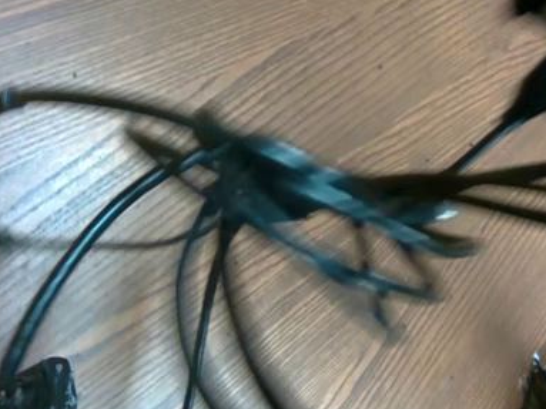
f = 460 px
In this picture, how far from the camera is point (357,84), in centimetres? roughly 48.5 cm
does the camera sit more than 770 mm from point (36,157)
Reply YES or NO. NO
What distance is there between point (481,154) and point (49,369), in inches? roughly 22.1 in
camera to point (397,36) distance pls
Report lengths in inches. roughly 20.8 in
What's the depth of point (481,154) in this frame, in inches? roughly 21.9 in
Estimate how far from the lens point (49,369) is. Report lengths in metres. roughly 0.089 m
